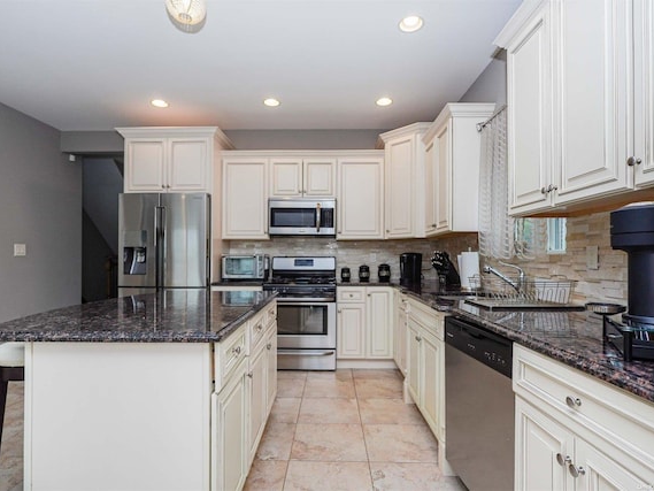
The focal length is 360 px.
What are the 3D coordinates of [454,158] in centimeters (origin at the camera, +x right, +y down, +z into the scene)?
(94, -65, 271)

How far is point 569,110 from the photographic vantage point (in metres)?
1.41

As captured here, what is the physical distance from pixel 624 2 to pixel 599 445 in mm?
1271

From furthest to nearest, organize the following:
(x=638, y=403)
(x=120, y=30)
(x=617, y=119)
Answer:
(x=120, y=30) → (x=617, y=119) → (x=638, y=403)

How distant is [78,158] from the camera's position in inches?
172

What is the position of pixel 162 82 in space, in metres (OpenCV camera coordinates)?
(-1.39, -1.37, 2.96)

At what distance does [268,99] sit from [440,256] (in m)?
2.13

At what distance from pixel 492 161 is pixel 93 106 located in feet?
11.9

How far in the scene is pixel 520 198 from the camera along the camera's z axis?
180 centimetres

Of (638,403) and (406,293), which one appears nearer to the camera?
(638,403)

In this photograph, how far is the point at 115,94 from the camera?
3167 millimetres

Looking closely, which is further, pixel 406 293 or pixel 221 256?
pixel 221 256

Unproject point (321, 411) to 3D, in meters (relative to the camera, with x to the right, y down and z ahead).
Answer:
(-0.05, 1.22, 2.64)

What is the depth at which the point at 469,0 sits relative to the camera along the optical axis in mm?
2068

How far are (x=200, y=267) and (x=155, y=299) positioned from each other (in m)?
1.48

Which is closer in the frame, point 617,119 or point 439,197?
point 617,119

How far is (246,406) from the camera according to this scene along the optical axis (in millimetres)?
1642

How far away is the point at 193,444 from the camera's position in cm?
121

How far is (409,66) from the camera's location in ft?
9.15

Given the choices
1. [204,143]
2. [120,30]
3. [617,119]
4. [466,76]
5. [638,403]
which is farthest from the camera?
[204,143]

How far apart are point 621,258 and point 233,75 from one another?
278 centimetres

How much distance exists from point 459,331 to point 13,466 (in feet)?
7.99

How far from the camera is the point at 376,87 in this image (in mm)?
3127
